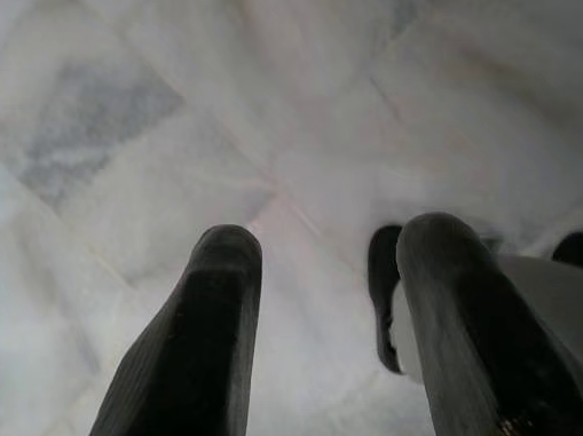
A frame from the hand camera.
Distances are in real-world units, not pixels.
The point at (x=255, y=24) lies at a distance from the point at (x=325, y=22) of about 94 mm.
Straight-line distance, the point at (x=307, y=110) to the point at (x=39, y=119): 384 mm.
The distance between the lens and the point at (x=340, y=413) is 648 mm.
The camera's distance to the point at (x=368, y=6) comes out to 617 mm.
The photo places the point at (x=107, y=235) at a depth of 671 mm.
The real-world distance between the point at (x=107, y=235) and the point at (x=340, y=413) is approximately 416 mm.
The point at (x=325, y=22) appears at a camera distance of 624 mm.
